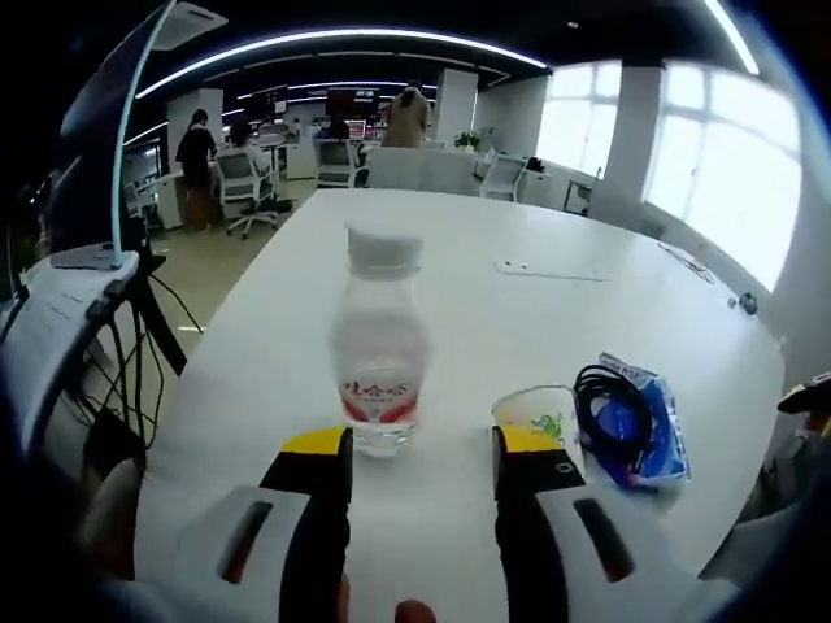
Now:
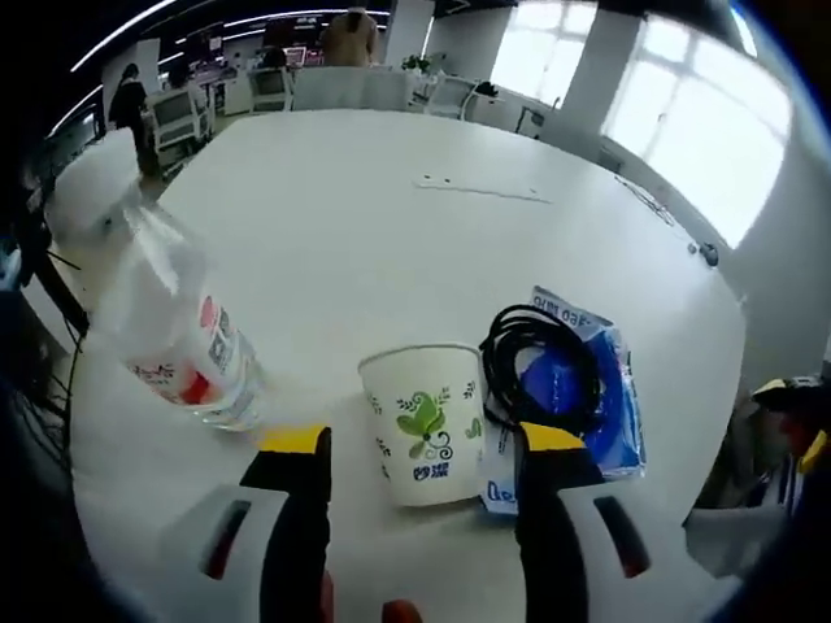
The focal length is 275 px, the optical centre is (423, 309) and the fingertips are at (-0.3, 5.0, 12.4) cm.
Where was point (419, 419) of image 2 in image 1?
[546, 431]
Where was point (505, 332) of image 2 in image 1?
[583, 386]
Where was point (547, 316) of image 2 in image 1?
[612, 373]
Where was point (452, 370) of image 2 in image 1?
[562, 402]
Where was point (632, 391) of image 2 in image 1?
[677, 426]
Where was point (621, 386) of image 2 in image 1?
[667, 421]
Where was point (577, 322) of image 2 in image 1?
[633, 376]
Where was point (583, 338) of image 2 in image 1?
[638, 387]
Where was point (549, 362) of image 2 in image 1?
[615, 406]
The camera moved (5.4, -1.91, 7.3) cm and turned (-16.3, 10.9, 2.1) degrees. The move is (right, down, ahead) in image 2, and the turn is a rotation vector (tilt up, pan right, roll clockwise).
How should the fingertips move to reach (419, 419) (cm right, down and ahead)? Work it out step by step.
Same point in image 1: (546, 431)
Lens distortion: too large to triangulate
Estimated depth ≈ 11.9 cm
Right of the camera ≈ -0.2 cm
Down from the camera ≈ 5.0 cm
Offset = (right, down, depth) - fingertips = (-0.2, 5.0, 11.9) - (-0.3, 5.0, 12.4) = (0.1, 0.0, -0.5) cm
Between the fingers? yes
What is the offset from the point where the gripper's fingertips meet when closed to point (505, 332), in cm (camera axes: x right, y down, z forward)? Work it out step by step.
Same point in image 1: (583, 386)
Lens distortion: too large to triangulate
Estimated depth ≈ 21.2 cm
Right of the camera ≈ 6.6 cm
Down from the camera ≈ 1.9 cm
Offset = (right, down, depth) - fingertips = (6.6, 1.9, 21.2) - (-0.3, 5.0, 12.4) = (6.9, -3.1, 8.8) cm
Between the fingers? no
